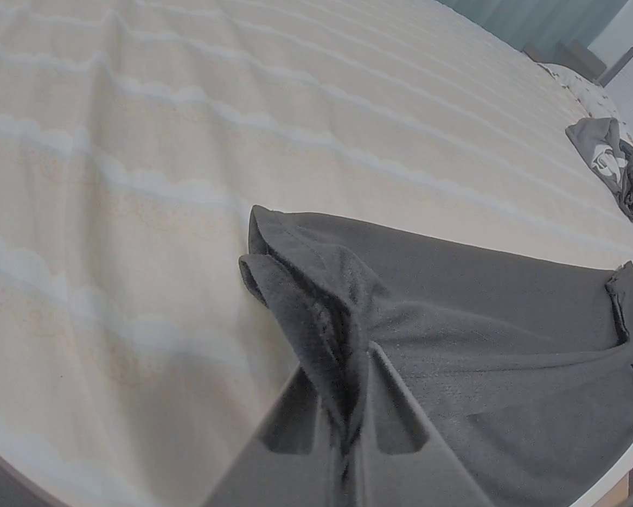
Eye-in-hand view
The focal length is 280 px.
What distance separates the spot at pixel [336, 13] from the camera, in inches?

13.2

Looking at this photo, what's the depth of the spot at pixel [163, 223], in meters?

0.138

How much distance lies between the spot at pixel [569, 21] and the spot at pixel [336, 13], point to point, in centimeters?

181.4

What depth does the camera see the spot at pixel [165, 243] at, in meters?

0.135

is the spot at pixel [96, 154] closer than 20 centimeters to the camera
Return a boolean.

True

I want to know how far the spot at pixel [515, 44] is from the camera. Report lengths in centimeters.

111.9

